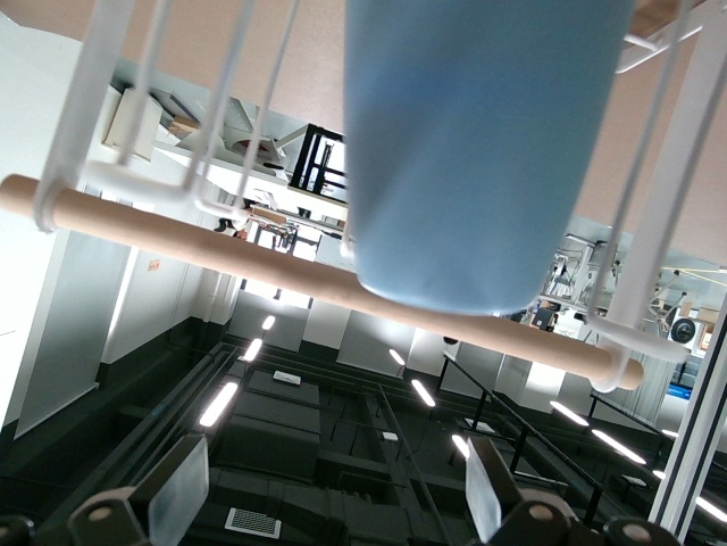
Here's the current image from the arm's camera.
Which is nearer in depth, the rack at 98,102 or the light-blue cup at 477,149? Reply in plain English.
Looking at the rack at 98,102 and the light-blue cup at 477,149, what sits nearer the lens is the light-blue cup.
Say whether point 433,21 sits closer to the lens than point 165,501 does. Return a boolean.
True
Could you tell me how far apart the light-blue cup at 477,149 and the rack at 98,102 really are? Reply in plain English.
Taking depth into account, the light-blue cup at 477,149 and the rack at 98,102 are 13.8 cm apart.
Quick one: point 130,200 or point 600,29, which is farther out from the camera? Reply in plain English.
Given point 600,29 and point 130,200, the farther one from the lens is point 130,200.
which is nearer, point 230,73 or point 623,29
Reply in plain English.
Between point 230,73 and point 623,29, the one more in the foreground is point 623,29.
